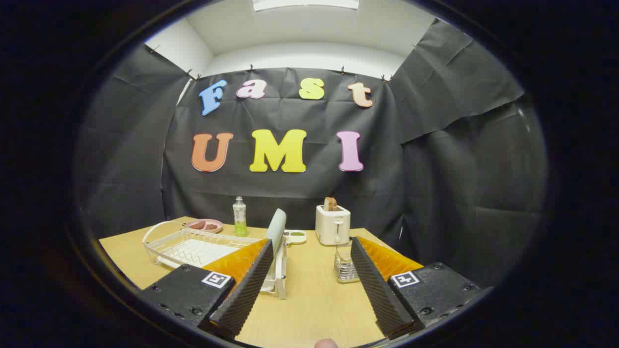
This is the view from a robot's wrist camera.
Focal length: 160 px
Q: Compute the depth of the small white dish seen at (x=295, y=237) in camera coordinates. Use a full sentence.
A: The small white dish seen at (x=295, y=237) has a depth from the camera of 65.6 centimeters.
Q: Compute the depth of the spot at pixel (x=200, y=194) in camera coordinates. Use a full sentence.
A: The spot at pixel (x=200, y=194) has a depth from the camera of 82.6 centimeters.
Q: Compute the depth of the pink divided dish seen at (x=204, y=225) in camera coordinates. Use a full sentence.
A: The pink divided dish seen at (x=204, y=225) has a depth from the camera of 65.0 centimeters.
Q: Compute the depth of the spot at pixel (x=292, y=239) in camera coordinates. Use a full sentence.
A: The spot at pixel (x=292, y=239) has a depth from the camera of 62.8 centimeters.
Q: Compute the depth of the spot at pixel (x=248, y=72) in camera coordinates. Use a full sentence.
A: The spot at pixel (x=248, y=72) has a depth from the camera of 94.2 centimeters.
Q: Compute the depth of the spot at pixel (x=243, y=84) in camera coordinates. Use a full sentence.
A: The spot at pixel (x=243, y=84) has a depth from the camera of 93.0 centimeters.
